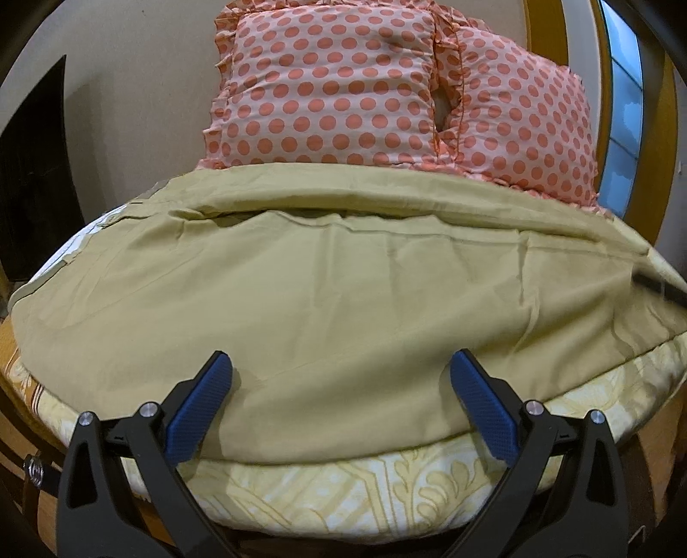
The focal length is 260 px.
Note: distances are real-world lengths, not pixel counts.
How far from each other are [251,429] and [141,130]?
78.8cm

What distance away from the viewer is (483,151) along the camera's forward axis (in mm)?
403

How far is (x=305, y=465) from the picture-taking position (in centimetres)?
8.0

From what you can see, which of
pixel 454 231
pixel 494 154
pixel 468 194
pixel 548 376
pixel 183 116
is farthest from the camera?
pixel 183 116

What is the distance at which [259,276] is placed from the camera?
0.17m

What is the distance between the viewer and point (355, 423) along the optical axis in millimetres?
91

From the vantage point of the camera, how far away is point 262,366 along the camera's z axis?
11.7cm

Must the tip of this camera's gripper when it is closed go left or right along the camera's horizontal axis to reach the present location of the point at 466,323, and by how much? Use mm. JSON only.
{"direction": "right", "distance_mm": 59}

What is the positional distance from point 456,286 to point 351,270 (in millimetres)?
71

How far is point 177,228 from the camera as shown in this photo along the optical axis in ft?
0.68

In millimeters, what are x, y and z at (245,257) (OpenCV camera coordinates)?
(-72, -17, 186)

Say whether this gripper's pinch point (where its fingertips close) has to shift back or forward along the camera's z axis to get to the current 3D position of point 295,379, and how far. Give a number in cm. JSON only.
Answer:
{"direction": "back", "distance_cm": 2.7}

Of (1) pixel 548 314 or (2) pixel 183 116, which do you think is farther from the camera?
(2) pixel 183 116

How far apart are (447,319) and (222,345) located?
0.369 ft

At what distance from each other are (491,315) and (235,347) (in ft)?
0.43

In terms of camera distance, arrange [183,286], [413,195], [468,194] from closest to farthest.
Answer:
[183,286], [413,195], [468,194]

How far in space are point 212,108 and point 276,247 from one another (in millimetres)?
480

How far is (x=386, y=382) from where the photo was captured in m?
0.10

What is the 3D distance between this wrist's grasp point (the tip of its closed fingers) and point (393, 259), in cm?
8.4

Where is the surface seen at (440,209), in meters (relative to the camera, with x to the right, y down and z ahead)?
(0.098, -0.072, 0.246)

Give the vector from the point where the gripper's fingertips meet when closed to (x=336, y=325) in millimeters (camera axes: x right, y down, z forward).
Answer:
(-3, -11, 8)

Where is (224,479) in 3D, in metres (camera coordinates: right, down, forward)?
(-0.045, 0.075, 0.071)

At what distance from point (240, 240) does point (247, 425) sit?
5.80 inches

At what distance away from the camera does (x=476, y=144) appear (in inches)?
16.10

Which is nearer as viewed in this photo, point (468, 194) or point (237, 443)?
point (237, 443)

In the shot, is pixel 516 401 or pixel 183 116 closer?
pixel 516 401

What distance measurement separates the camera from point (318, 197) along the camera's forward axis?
0.788 feet
